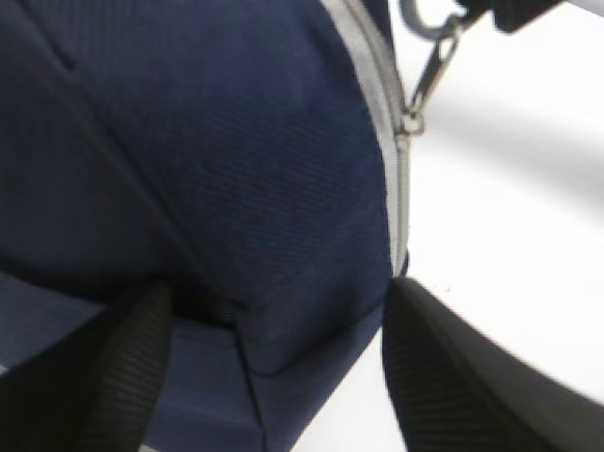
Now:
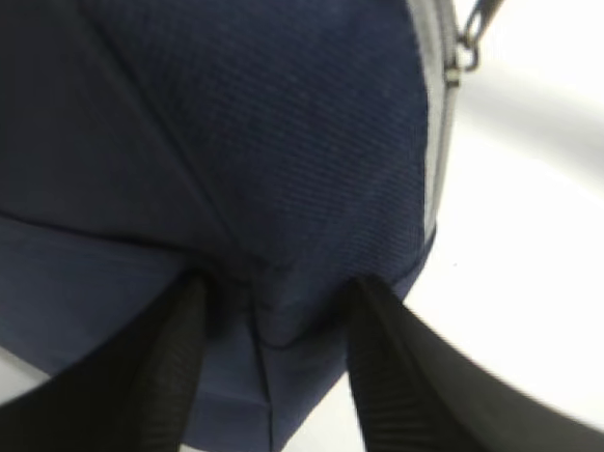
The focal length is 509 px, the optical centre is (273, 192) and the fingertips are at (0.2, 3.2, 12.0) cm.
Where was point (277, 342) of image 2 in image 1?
[266, 370]
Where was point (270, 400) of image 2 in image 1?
[262, 424]
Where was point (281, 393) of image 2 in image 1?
[274, 417]
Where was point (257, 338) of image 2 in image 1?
[247, 369]
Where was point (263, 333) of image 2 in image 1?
[253, 363]
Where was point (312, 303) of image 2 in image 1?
[296, 335]
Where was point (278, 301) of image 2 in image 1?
[263, 335]
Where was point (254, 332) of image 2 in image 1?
[243, 364]
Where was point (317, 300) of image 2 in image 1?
[299, 332]
